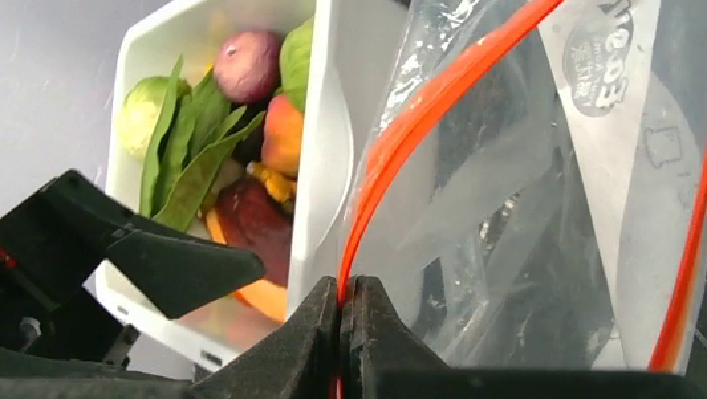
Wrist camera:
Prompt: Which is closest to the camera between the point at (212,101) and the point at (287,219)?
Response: point at (287,219)

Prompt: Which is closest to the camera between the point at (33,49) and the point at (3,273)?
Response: point at (3,273)

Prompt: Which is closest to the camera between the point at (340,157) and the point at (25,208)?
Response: point at (25,208)

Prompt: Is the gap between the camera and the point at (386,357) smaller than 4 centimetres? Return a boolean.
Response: false

